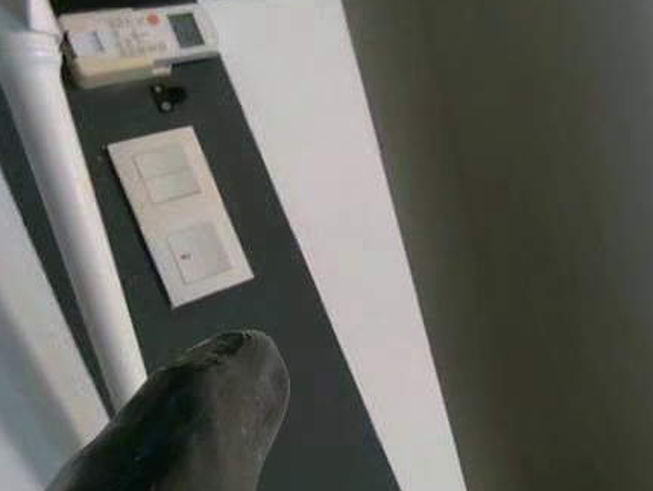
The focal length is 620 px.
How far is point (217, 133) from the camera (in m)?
0.58
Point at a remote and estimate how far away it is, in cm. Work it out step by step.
Location: (131, 38)
Opposite edges: (136, 10), (144, 78)
Size in pixels = √((144 - 136)² + (78 - 10)²) = 68 px
Physical size ≈ 6.5 cm
Distance = focal length × physical size / size in pixels = 620 × 6.5 / 68 = 59.3 cm
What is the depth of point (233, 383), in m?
0.08
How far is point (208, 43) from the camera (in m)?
0.60
